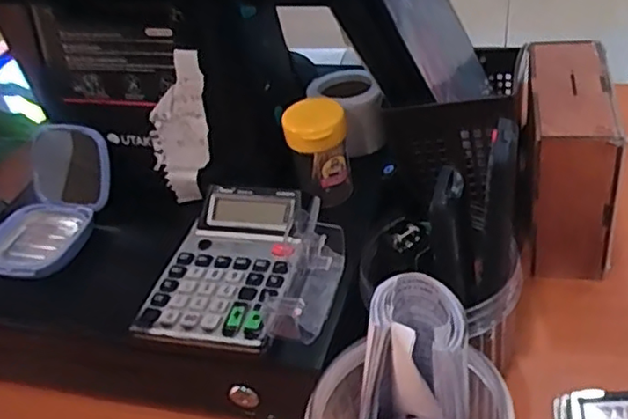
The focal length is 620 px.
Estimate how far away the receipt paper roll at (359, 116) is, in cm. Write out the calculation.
Edge pixels: (327, 73), (379, 149)
True span ≈ 8.2 cm
Apparent span = √((379 - 327)² + (149 - 73)²) = 92 px
Distance = focal length × true span / apparent span = 620 × 8.2 / 92 = 55.3 cm
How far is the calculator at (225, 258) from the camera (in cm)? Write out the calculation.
Edge pixels: (254, 189), (195, 343)
True span ≈ 11.5 cm
Apparent span = √((254 - 195)² + (343 - 189)²) = 165 px
Distance = focal length × true span / apparent span = 620 × 11.5 / 165 = 43.2 cm
